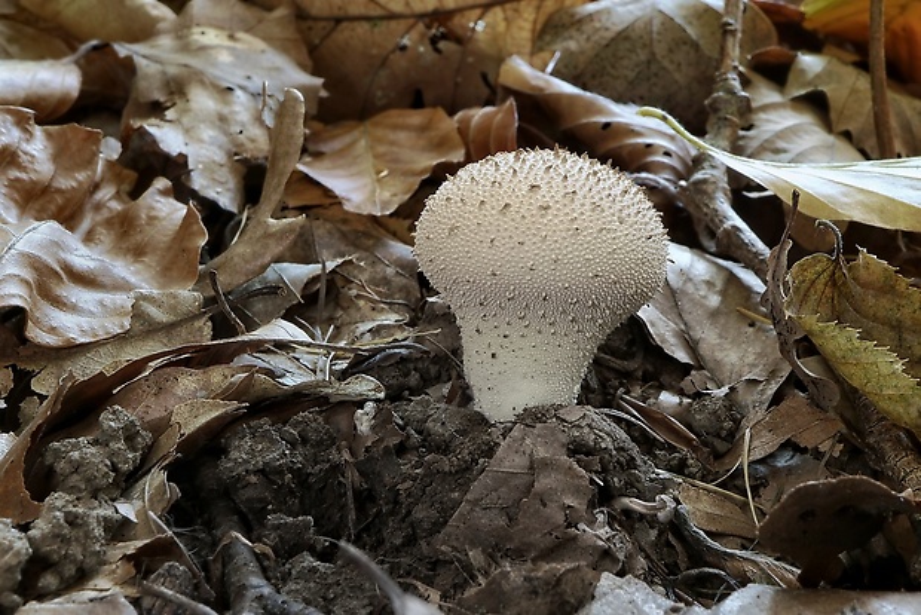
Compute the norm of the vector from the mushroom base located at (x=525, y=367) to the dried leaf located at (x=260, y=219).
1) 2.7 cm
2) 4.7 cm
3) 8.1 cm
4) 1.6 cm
3)
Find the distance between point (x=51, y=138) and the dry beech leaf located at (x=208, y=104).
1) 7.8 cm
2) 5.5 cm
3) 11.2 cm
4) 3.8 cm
2)
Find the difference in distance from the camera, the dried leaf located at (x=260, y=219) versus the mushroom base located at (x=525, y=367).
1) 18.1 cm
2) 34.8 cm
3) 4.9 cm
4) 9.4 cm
3)
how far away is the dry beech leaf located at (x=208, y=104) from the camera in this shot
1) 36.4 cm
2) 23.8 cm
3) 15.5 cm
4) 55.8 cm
1)
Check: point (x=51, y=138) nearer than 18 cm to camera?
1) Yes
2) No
2)
